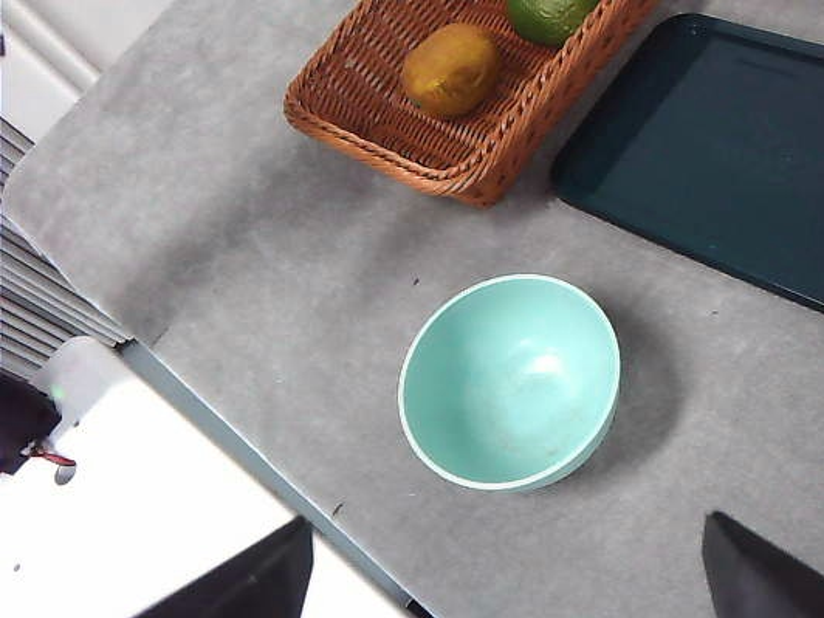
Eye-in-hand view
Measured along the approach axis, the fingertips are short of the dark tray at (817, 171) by 31.5 cm.
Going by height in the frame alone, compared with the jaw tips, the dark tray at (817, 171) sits higher.
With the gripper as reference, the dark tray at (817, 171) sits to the right.
